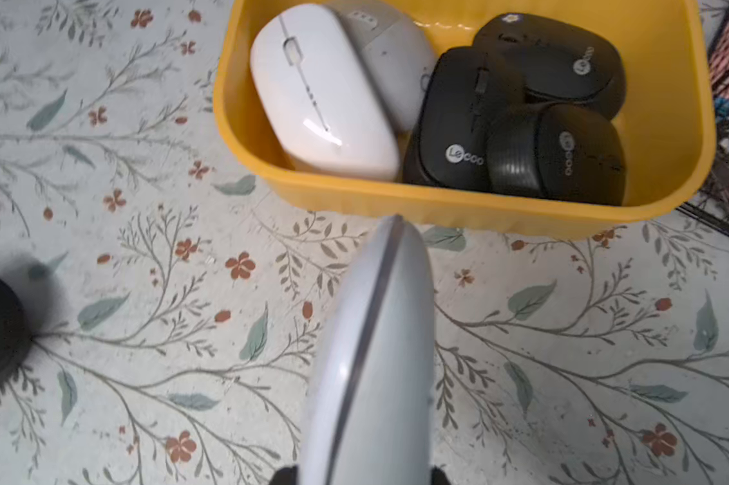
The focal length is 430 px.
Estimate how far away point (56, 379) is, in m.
0.244
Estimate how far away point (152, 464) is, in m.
0.229
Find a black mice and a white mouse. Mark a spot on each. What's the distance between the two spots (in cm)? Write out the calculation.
Black mice: at (474, 82), depth ≈ 24.6 cm
White mouse: at (312, 82), depth ≈ 23.2 cm
Difference across the image ≈ 9.1 cm
Depth difference = 24.6 − 23.2 = 1.4 cm
Total distance = √(difference across the image² + depth difference²) = √(9.1² + 1.4²) = 9.2 cm
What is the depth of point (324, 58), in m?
0.233
